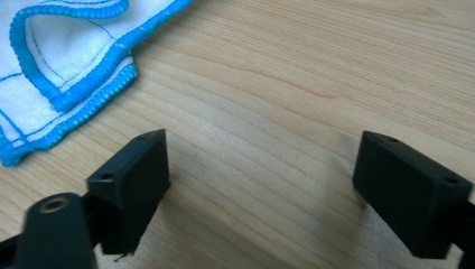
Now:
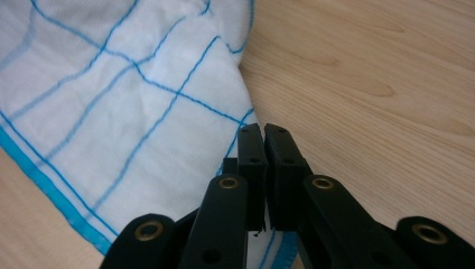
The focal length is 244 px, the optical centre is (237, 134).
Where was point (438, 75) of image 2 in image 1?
out of view
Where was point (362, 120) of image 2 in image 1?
out of view
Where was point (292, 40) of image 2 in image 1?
out of view
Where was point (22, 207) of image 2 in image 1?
out of view
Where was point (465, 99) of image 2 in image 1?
out of view
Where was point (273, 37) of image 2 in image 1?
out of view
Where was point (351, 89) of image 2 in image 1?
out of view
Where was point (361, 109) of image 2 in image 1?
out of view
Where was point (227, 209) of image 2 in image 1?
on the gripper
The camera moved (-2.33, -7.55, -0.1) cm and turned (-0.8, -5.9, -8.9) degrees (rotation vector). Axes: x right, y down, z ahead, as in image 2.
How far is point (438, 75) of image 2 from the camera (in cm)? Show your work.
Same point in image 1: out of view, so can't triangulate
Estimated depth ~ 16.8 cm
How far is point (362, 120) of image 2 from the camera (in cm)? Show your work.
Same point in image 1: out of view, so can't triangulate
Estimated depth ~ 15.2 cm
